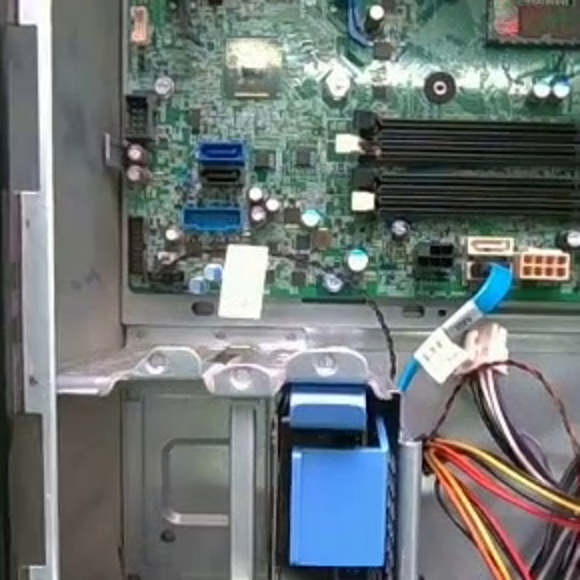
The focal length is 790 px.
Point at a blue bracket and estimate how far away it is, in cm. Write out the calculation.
Position in the image: (339, 529)
Edge pixels: (291, 475), (389, 477)
Apparent size = √((389 - 291)² + (477 - 475)²) = 98 px
True size ≈ 2.1 cm
Distance from the camera = focal length · true size / apparent size = 790 · 2.1 / 98 = 16.9 cm
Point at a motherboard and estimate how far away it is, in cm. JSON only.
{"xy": [387, 93], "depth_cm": 29.9}
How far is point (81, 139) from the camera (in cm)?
25.7
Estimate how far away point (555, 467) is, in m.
0.322
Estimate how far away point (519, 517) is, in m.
0.326
